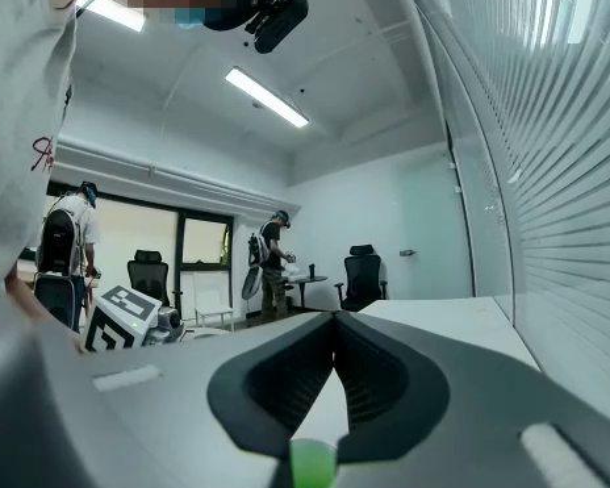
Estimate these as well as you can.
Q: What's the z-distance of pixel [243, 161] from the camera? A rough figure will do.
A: 3.5 metres
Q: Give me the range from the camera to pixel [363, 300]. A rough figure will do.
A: 2.6 metres
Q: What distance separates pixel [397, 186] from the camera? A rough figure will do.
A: 2.7 metres
